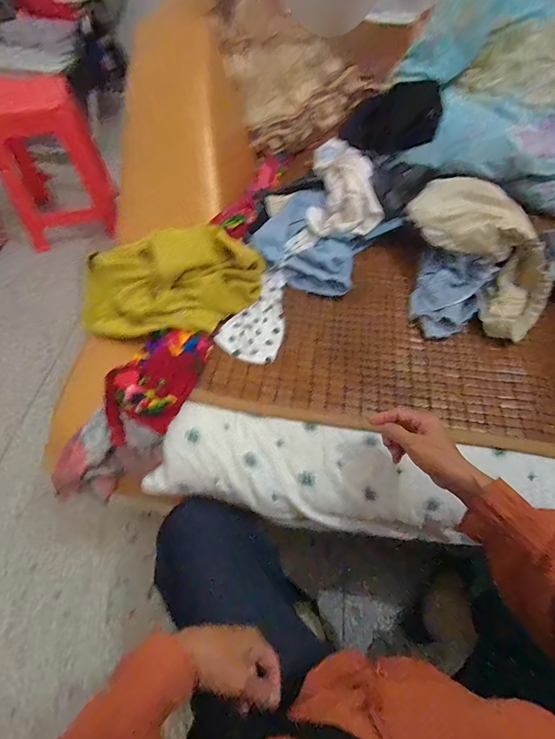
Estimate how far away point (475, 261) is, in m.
0.586
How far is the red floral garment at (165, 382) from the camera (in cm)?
57.8
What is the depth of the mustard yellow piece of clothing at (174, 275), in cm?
65.4
